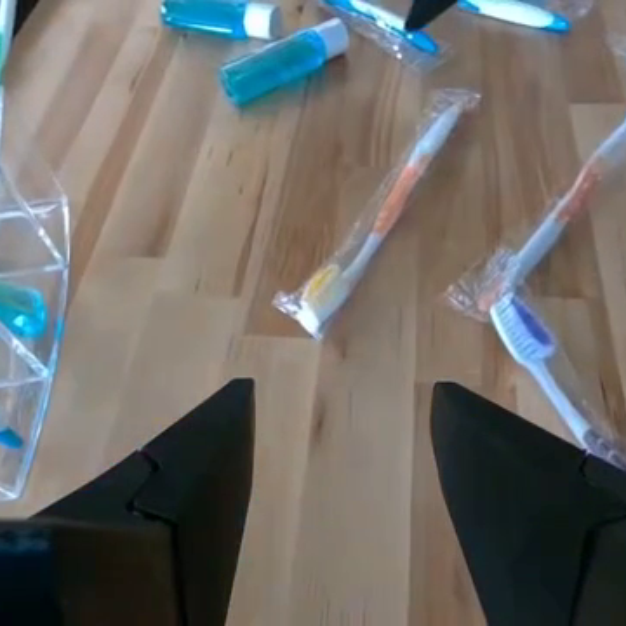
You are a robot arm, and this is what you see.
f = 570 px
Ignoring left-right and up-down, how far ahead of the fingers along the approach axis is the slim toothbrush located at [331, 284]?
16 cm.
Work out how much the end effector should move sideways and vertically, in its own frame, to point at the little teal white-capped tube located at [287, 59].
Left by 2 cm / up by 9 cm.
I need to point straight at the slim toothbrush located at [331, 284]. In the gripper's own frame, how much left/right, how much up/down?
Right by 1 cm / down by 2 cm.
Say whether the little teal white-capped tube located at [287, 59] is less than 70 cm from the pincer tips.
Yes.
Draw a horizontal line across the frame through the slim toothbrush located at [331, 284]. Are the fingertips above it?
No.
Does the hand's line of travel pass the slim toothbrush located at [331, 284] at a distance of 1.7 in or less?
Yes.
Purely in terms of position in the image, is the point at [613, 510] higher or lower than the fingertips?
Lower.
